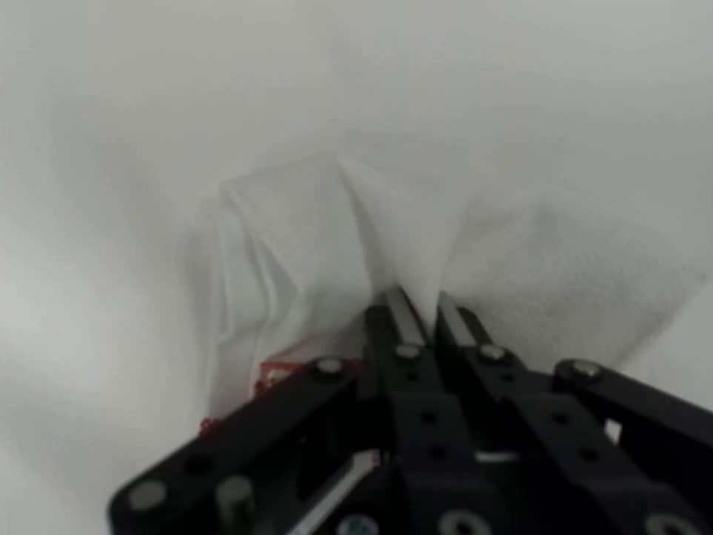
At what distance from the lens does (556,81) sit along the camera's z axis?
0.167m

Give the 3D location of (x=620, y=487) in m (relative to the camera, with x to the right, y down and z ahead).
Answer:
(0.038, 0.032, 0.083)

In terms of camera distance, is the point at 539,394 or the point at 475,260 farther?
the point at 475,260

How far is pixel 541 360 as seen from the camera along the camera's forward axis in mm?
175

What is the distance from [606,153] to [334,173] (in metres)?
0.084

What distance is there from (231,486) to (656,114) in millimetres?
161

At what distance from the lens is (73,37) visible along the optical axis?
0.156 meters

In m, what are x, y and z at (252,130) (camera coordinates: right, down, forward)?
(-0.032, -0.042, 0.165)

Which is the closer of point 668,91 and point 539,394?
point 539,394

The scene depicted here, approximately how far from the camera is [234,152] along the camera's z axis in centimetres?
16.7

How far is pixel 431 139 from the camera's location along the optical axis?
6.67 inches

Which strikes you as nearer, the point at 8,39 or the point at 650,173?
the point at 8,39

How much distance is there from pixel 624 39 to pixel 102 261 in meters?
0.173

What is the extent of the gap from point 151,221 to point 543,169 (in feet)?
0.407

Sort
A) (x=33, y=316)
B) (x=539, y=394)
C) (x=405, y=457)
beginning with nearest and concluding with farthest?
1. (x=405, y=457)
2. (x=539, y=394)
3. (x=33, y=316)

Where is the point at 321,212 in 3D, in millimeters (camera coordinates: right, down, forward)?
(-10, -16, 162)

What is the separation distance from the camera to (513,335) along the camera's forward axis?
172 mm

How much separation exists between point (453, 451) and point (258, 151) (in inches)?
4.36

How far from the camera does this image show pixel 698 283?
0.591 ft

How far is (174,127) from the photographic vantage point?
0.164 metres

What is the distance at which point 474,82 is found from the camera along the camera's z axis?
16.6 centimetres

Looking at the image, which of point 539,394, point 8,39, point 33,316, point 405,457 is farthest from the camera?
point 33,316

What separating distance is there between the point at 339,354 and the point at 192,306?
0.052 metres
